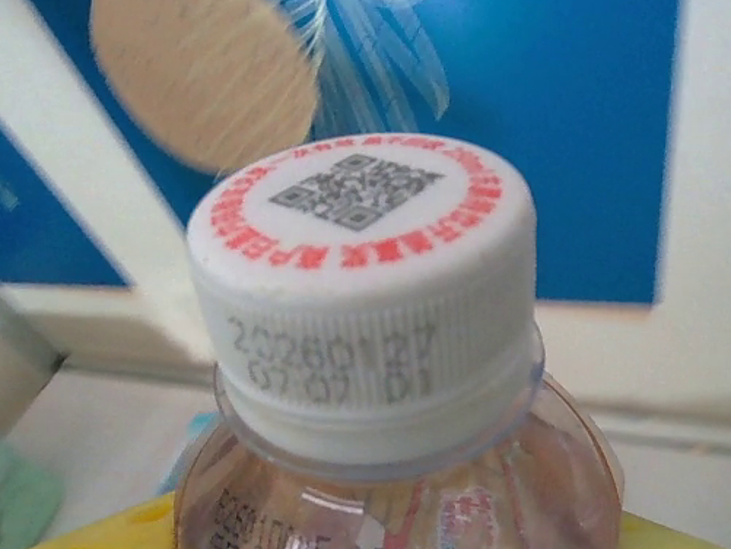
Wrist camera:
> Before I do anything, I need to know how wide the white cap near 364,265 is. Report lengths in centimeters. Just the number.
3.6
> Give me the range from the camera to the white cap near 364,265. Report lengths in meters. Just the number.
0.055
